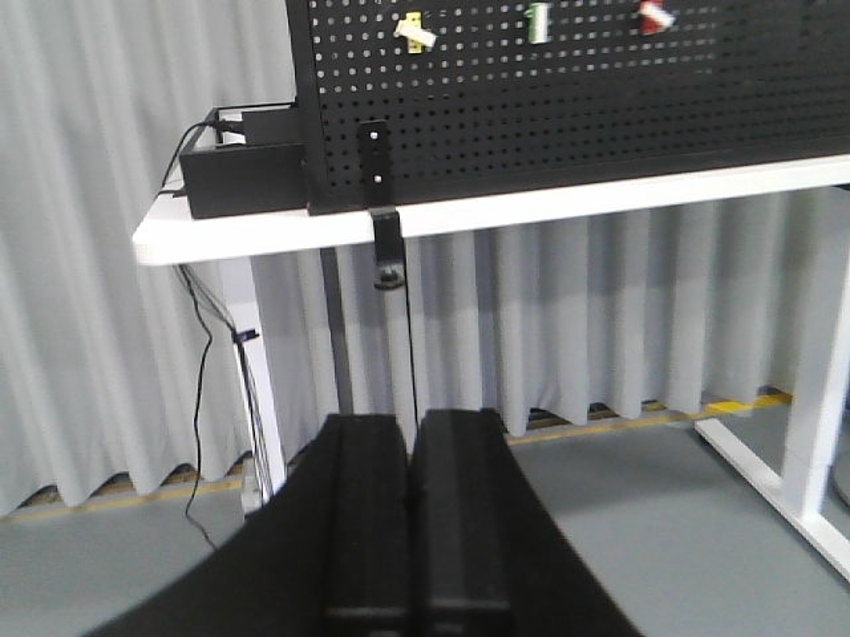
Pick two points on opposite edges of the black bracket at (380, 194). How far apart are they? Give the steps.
Physical size ≈ 17.9 cm
Edge pixels: (372, 120), (392, 288)
Size in the image = √((392 − 372)² + (288 − 120)²) = 169 px
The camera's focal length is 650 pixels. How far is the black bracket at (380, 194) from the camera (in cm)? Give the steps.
Depth = focal length × physical size / size in the image = 650 × 17.9 / 169 = 68.8 cm
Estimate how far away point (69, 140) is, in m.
1.282
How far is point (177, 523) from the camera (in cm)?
148.0
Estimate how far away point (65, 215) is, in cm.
131.4
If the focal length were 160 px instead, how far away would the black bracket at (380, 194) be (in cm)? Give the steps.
Depth = focal length × physical size / size in the image = 160 × 17.9 / 169 = 16.9 cm
